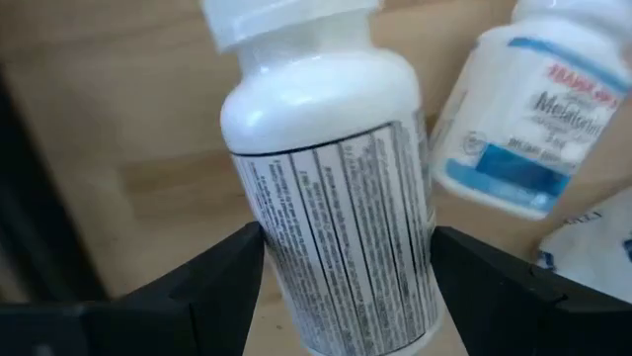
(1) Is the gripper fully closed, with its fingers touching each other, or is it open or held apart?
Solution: The gripper's fingers are held apart, with a bottle between them.
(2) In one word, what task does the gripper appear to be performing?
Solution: Grasping
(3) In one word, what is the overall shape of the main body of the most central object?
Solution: Cylindrical
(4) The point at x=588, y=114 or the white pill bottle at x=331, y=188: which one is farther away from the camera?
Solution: point at x=588, y=114
